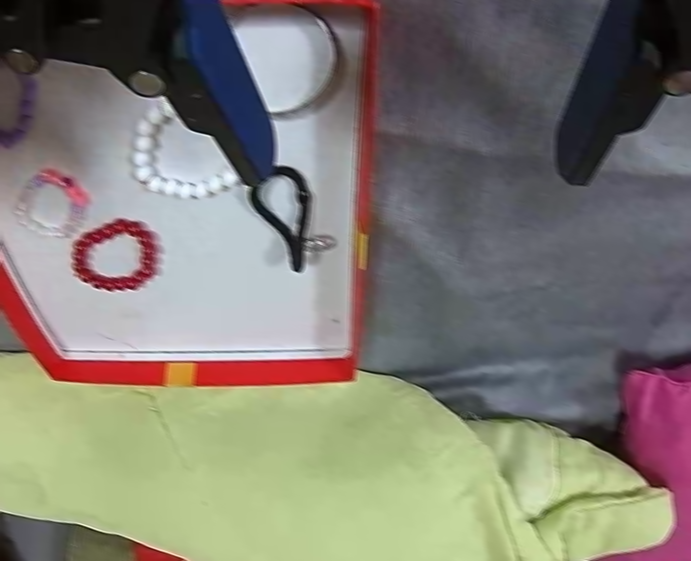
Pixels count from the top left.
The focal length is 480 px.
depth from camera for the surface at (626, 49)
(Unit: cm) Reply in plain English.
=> The surface at (626, 49) appears at a camera distance of 6cm.
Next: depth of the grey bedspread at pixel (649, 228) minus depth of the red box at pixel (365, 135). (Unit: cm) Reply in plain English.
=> The grey bedspread at pixel (649, 228) is more remote from the camera than the red box at pixel (365, 135) by 7cm.
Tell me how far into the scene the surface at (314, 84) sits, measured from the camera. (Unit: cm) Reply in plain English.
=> From the viewpoint of this photo, the surface at (314, 84) is 23cm away.
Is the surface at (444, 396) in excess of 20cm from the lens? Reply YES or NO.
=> YES
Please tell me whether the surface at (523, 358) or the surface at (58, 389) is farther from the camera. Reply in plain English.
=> From the camera's viewpoint, the farther of the surface at (523, 358) and the surface at (58, 389) is the surface at (523, 358).
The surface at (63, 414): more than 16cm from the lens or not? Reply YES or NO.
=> YES
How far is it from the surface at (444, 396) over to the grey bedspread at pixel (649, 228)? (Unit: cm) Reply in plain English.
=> From the surface at (444, 396) to the grey bedspread at pixel (649, 228) it is 23cm.
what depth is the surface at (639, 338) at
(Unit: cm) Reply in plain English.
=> In this image, the depth of the surface at (639, 338) is roughly 41cm.
